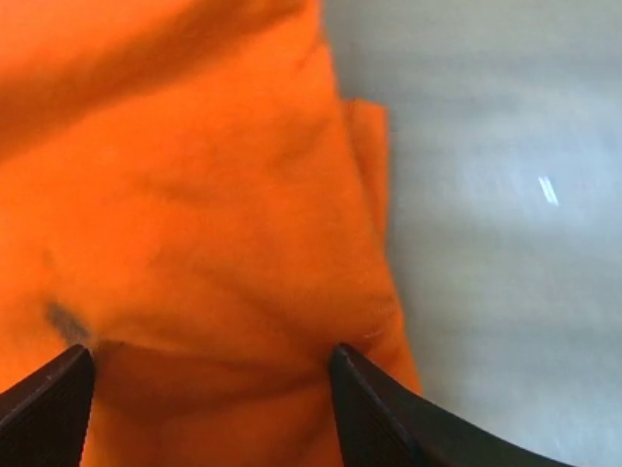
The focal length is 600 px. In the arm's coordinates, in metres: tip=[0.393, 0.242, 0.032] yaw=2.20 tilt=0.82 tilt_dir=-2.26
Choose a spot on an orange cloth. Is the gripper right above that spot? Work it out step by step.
Orange cloth: pixel (123, 158)
Where the gripper would land: (207, 360)
Error right in the picture ~ -0.019 m
Error up in the picture ~ 0.049 m
Picture right, in the arm's axes = (cos(yaw), sin(yaw)) = (cos(2.20), sin(2.20)) = (-0.589, 0.808)
Picture up, in the arm's axes = (-sin(yaw), cos(yaw)) = (-0.808, -0.589)
Move = error right * picture right + error up * picture up = -0.019 * (-0.589, 0.808) + 0.049 * (-0.808, -0.589) = (-0.028, -0.044) m
Goal = tip + move = (0.393, 0.242) + (-0.028, -0.044) = (0.365, 0.198) m
Distance to move = sqrt((-0.028)**2 + (-0.044)**2) = 0.052 m
Lined up (within 0.02 m)? 0.052 >= 0.02, so no
